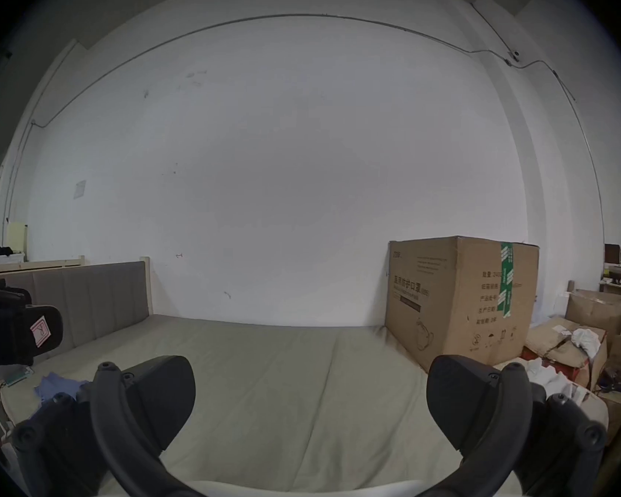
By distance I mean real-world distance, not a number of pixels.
The direct distance between pixel 333,267 and pixel 451,172 works out to forty inches.
Along the camera's viewing axis, pixel 224,319 is forty-five inches out.
The range from the camera to pixel 451,172 is forty-five inches.
In this image, the depth of pixel 206,236 is roughly forty-five inches.
Relative to the camera, pixel 333,267 sits at a depth of forty-five inches.
Relative to the camera, pixel 230,115 sits at a depth of forty-five inches.
